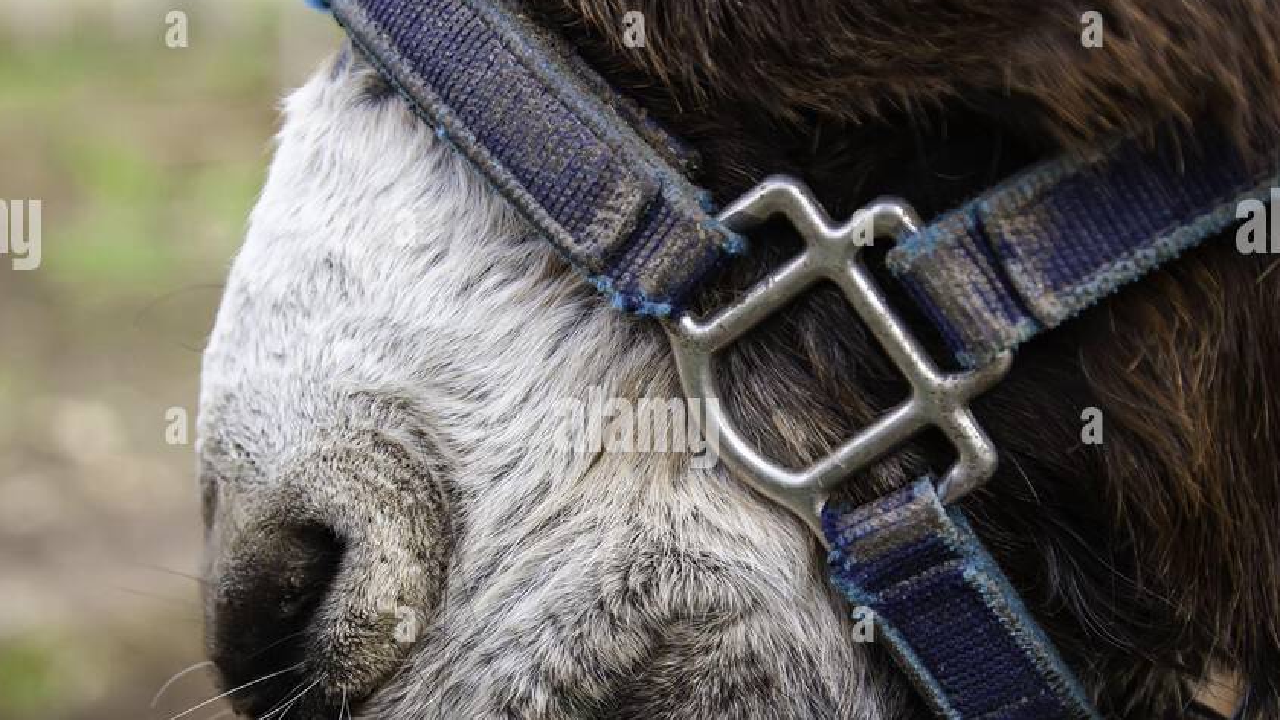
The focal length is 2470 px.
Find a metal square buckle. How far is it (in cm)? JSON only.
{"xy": [882, 325], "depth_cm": 43.9}
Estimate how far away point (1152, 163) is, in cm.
43.1
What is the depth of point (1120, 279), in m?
0.433
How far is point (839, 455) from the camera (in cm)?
44.6
